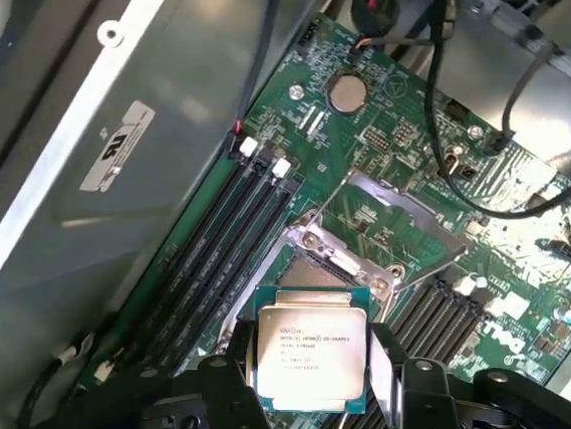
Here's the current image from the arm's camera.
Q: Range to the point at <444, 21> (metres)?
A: about 0.179 metres
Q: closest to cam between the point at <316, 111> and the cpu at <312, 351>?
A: the cpu at <312, 351>
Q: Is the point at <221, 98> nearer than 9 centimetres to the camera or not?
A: no
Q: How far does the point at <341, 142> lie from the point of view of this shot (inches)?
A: about 8.8 inches
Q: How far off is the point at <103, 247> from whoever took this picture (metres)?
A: about 0.158 metres
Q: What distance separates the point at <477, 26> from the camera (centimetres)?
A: about 23.3 centimetres
